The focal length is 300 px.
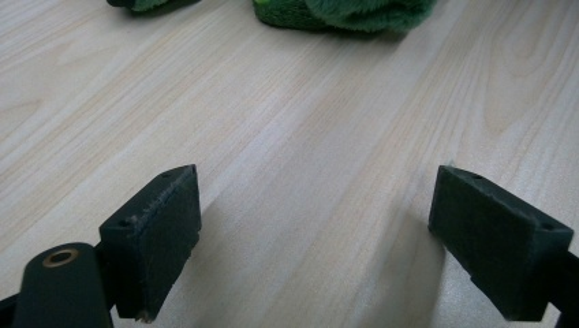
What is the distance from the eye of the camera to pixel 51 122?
0.408 feet

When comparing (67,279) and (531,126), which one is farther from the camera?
(531,126)

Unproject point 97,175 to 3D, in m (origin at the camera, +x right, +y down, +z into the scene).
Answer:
(-0.074, 0.004, 0.113)

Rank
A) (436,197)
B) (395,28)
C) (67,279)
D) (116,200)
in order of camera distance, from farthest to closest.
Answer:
1. (395,28)
2. (116,200)
3. (436,197)
4. (67,279)

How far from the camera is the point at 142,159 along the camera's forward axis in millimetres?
116

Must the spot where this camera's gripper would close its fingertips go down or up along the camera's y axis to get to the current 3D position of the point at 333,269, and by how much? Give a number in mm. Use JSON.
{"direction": "down", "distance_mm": 27}

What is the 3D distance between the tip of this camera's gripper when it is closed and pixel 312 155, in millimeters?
12

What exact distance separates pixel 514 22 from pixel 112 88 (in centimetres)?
20.3

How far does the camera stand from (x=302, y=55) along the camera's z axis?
0.143 meters

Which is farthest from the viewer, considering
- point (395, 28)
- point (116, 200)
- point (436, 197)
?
point (395, 28)

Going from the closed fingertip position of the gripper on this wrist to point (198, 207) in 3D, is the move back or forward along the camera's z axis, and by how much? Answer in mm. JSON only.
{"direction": "back", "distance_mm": 22}

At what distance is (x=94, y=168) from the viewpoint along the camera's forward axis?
11.4 cm

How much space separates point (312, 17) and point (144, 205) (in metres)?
0.119

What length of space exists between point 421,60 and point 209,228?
122 millimetres

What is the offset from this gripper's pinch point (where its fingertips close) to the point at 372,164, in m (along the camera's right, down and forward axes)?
(0.022, -0.007, 0.002)

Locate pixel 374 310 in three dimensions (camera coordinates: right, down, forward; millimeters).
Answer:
(26, 45, 92)

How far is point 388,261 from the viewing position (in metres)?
0.098

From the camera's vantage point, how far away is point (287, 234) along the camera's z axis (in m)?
0.103

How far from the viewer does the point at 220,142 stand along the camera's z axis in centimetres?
12.0

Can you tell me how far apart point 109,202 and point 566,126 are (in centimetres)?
18.5

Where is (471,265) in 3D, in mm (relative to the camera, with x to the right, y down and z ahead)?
(46, 25, 74)

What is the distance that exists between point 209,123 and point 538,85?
14.9 cm

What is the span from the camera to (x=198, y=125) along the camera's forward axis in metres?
0.124

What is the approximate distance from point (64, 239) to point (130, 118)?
5.2 centimetres

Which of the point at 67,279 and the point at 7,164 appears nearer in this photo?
the point at 67,279

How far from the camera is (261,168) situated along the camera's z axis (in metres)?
0.114

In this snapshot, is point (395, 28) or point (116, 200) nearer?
point (116, 200)
